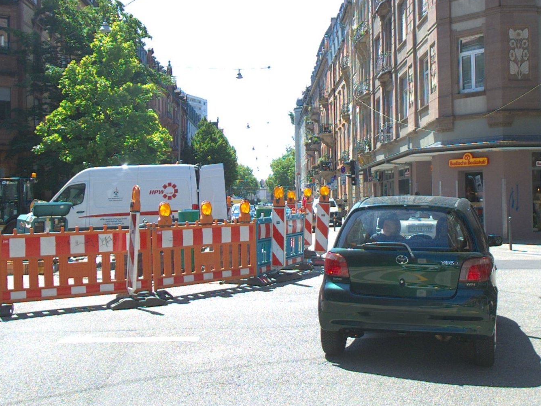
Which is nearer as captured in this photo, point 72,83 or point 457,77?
point 457,77

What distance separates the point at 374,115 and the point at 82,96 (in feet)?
58.0

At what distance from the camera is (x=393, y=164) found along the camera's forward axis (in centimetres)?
3342

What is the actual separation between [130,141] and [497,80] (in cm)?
1703

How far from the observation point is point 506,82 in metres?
22.9

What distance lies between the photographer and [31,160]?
107ft

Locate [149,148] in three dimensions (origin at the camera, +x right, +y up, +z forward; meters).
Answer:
(-6.38, 2.75, 34.72)

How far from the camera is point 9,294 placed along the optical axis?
10656mm

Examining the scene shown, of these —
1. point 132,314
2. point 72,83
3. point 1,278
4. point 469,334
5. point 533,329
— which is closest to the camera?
point 469,334

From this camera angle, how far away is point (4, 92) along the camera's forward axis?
3496 centimetres

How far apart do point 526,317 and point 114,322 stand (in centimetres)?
512

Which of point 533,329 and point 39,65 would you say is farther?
point 39,65

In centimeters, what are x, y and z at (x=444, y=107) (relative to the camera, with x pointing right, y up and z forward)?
(656, 346, 2447)

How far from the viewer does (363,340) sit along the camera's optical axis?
6.06m

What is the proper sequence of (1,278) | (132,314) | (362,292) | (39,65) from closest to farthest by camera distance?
(362,292) < (132,314) < (1,278) < (39,65)

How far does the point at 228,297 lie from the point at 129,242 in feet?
5.56

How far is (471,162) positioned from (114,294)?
1680cm

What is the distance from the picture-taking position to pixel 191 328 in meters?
7.50

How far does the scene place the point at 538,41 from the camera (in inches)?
906

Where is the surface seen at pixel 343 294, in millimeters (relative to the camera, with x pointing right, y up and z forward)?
(645, -767, 5775)

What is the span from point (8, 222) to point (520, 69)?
62.5ft

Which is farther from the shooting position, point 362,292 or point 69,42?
point 69,42

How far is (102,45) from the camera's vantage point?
29.7 meters
